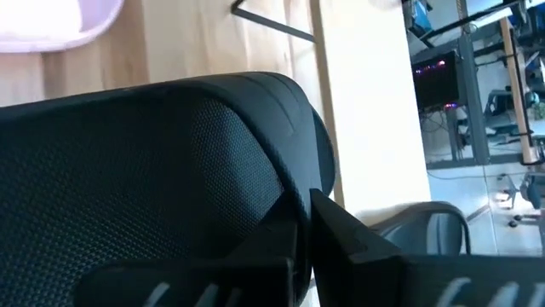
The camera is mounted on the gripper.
(1) The surface at 425,106 closer than 2 m to the lens?
Solution: No
(2) Who's farther from the camera here, the surface at 477,59 or the surface at 249,185?
Solution: The surface at 477,59
(3) Distance of the surface at 150,59 from the lens?
Solution: 0.29 m
(4) Distance from camera: which is greater, the surface at 470,194 or the surface at 444,153?
Solution: The surface at 470,194
(5) Find the distance between the surface at 66,227 and the camera.
Solution: 0.09 m
